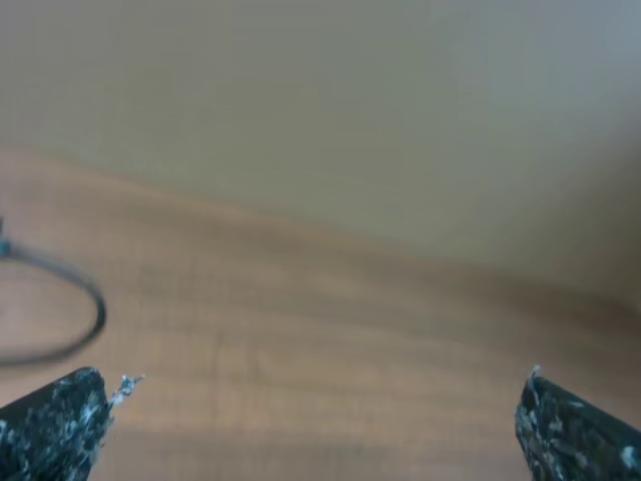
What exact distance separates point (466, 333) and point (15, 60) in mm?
632

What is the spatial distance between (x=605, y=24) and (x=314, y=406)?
64.6 centimetres

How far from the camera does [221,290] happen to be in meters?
0.44

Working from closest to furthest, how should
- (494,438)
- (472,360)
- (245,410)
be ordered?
(245,410)
(494,438)
(472,360)

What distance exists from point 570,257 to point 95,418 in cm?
91.1

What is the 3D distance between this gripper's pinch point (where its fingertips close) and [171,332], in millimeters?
303

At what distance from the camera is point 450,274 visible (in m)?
0.71

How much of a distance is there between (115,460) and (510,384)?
41.7 centimetres

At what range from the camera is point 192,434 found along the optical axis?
0.29 meters

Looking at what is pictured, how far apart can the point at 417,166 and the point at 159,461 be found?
1.741ft

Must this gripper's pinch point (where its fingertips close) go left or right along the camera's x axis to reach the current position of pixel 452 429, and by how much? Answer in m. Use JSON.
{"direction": "right", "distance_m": 0.121}

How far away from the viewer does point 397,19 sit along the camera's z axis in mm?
548

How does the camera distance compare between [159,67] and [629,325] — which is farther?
[629,325]

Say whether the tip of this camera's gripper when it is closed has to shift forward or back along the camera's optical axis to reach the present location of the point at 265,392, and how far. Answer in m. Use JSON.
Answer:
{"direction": "forward", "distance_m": 0.254}

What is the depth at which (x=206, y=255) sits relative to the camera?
490 mm

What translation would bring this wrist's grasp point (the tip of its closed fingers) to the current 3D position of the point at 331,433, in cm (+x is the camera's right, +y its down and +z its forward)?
(1.0, 11.7, 24.2)

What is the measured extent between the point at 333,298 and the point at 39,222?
1.045 ft

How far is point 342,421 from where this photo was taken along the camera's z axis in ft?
1.16

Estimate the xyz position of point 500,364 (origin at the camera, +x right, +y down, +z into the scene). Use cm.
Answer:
(21.8, 15.0, 52.4)

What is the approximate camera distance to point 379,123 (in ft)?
2.02

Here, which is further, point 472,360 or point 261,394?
point 472,360

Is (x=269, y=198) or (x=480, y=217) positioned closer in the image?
(x=269, y=198)

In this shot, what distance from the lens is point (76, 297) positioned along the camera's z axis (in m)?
0.36

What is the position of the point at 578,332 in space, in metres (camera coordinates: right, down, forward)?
(0.424, 0.150, 0.708)

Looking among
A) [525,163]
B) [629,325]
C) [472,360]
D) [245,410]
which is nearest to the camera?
[245,410]

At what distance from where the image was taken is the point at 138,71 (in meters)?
0.52

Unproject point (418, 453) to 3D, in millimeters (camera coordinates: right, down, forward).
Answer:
(80, 175, 353)
